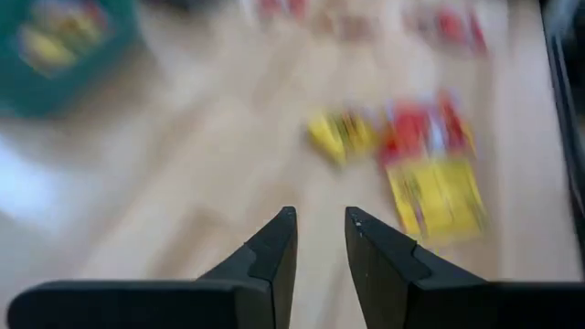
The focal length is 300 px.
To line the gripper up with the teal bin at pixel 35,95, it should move 25.3 cm left and 2.5 cm up.
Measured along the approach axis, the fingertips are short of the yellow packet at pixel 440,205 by 13.1 cm.
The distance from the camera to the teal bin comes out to 27.3 cm.
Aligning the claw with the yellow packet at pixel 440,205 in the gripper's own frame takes 11.4 cm right and 6.2 cm down.
